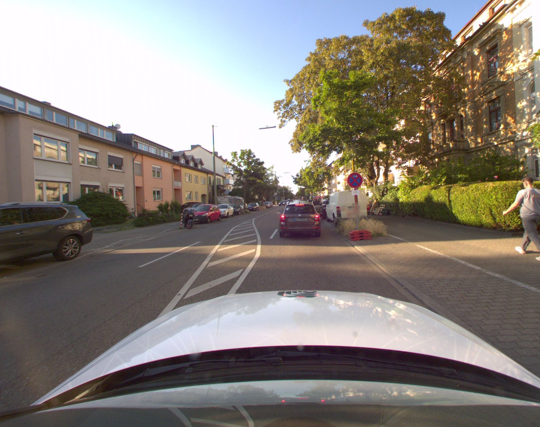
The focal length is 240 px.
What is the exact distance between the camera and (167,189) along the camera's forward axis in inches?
1425

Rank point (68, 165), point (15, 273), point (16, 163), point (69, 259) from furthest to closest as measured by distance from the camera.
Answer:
point (68, 165) > point (16, 163) > point (69, 259) > point (15, 273)

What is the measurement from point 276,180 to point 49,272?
147ft

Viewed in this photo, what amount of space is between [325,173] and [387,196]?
450 inches

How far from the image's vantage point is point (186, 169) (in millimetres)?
42222

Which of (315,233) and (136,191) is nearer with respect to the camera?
(315,233)

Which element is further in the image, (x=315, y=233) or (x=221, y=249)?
(x=315, y=233)

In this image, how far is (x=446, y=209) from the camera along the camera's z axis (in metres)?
9.82

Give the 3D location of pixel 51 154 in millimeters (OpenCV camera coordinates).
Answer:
(-17316, -4746, 21070)

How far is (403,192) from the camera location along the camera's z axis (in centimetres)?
1408

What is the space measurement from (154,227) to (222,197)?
35057 millimetres

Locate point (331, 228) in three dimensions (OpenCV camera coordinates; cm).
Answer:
(340, 80, 1276)

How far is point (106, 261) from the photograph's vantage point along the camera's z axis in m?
7.83

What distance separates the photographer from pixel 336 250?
7273 millimetres

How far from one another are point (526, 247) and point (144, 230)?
58.5ft

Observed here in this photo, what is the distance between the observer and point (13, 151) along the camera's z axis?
17.2m

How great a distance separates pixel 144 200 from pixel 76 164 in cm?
1031

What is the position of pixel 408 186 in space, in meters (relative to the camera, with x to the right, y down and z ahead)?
(8.56, -1.64, 13.92)

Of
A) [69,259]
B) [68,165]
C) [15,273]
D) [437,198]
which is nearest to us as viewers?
[15,273]

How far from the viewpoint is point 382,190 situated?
56.7ft

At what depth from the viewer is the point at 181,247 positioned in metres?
9.12

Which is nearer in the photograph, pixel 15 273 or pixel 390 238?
pixel 15 273

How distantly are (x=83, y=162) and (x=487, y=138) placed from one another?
33.1 metres
